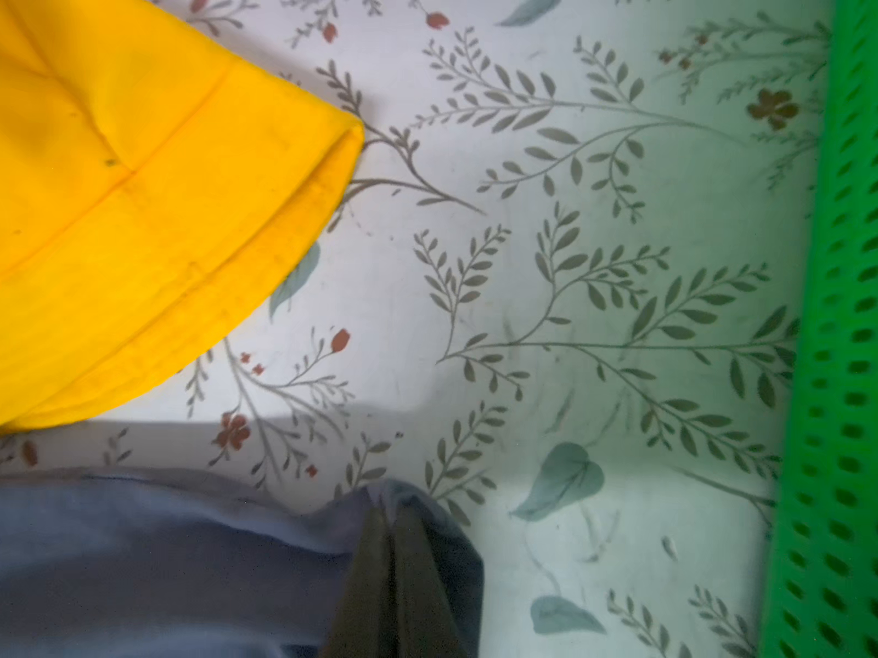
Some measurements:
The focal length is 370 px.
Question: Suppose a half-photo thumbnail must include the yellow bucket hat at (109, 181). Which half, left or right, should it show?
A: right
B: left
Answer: B

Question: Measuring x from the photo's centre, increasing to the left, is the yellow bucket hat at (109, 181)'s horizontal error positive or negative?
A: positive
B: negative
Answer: A

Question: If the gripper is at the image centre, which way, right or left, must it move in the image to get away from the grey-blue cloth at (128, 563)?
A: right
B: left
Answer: A

